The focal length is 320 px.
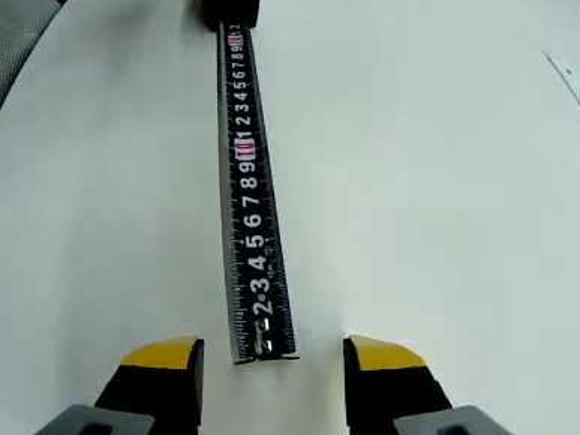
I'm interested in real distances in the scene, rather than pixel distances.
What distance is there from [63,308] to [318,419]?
139 mm

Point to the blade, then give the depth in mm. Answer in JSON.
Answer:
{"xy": [255, 183], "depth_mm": 152}

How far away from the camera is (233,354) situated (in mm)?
133

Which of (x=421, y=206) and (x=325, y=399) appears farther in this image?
(x=421, y=206)

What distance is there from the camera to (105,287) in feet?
0.459

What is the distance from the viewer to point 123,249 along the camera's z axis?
148 mm

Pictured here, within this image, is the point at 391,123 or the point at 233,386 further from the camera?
the point at 391,123

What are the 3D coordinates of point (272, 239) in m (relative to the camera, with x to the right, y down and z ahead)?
(-0.008, 0.010, 0.140)

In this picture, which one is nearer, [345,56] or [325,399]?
[325,399]

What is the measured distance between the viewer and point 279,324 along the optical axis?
12.4cm

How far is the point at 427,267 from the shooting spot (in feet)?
0.504

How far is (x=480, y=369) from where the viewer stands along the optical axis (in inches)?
5.25

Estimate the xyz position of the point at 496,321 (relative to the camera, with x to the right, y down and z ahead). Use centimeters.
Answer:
(11.5, 6.0, 14.3)

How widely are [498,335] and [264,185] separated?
0.153 meters

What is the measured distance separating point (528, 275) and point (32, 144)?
0.344 meters

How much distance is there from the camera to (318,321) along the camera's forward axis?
14.2 cm

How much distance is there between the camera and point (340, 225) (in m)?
0.160

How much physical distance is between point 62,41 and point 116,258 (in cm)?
24.8
